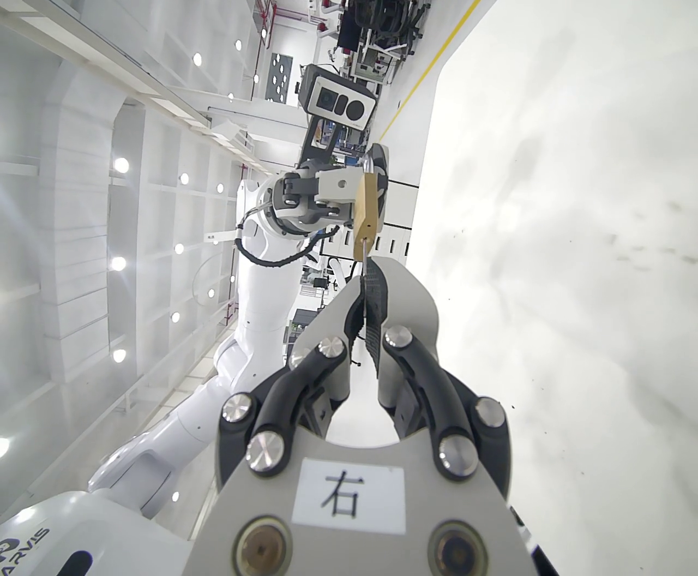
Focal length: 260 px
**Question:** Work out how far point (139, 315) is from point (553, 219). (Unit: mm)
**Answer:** ~4992 mm

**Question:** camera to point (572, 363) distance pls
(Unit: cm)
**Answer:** Looks like 19.1 cm.

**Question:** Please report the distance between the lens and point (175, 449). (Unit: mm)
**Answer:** The camera is 420 mm from point (175, 449).

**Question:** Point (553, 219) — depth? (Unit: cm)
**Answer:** Close to 22.1 cm.

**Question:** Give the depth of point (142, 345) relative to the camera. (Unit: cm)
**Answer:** Roughly 390.5 cm.

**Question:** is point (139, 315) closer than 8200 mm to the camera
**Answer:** yes

